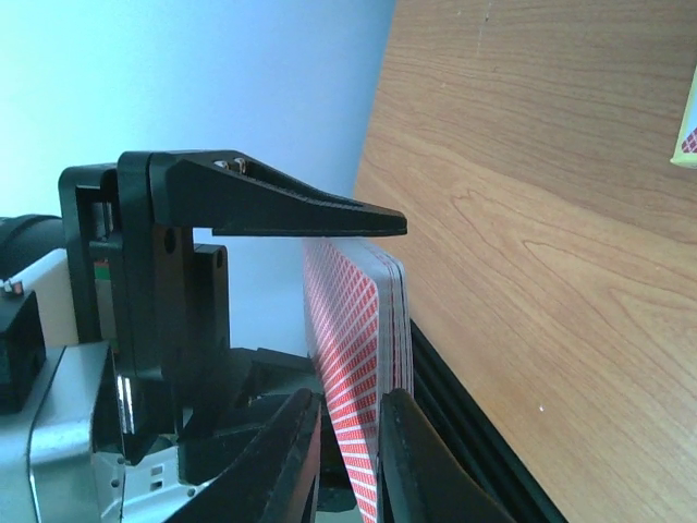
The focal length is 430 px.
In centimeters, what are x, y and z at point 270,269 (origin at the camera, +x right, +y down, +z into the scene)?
(-11.1, 1.3, 60.3)

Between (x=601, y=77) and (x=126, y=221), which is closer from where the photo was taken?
(x=126, y=221)

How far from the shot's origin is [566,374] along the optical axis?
0.784ft

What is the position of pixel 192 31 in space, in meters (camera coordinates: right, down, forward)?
(-0.160, -0.234, 0.430)

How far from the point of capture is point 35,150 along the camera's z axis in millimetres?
434

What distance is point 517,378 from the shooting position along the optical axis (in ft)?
0.896

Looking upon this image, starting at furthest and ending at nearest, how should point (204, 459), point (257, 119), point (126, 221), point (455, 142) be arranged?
point (257, 119) > point (455, 142) > point (204, 459) > point (126, 221)

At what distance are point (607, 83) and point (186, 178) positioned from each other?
21.8 centimetres

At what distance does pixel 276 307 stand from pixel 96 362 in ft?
1.780

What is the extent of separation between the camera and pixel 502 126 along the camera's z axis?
291 millimetres

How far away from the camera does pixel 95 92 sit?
0.427 m

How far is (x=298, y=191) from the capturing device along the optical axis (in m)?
0.160

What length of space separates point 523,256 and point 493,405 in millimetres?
105

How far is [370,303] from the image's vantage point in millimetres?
105

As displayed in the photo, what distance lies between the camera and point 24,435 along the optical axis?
0.073 m

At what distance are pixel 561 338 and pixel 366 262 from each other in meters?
0.180

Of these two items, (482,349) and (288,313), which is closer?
(482,349)

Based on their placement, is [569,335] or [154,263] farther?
[569,335]

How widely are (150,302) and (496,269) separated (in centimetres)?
23.3

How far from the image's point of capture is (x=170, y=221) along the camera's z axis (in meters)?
0.120

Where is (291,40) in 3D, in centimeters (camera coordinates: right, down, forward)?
(-6.3, -24.1, 46.4)

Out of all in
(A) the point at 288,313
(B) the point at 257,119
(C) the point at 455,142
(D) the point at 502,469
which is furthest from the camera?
(A) the point at 288,313

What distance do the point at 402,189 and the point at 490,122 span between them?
0.415 feet
